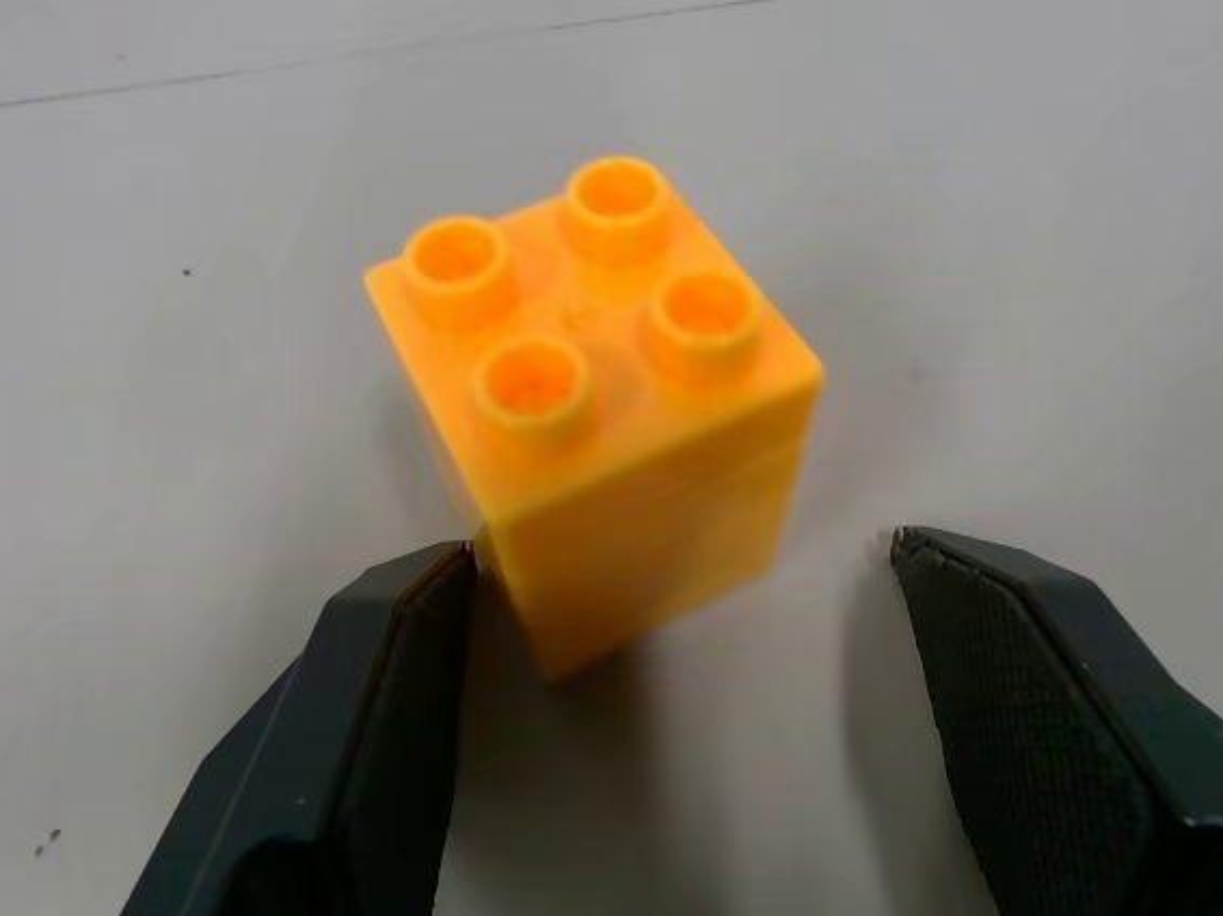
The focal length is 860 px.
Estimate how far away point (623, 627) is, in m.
0.09
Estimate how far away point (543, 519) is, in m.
0.07
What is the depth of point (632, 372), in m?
0.08
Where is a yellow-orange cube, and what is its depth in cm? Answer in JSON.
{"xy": [595, 443], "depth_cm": 7.4}
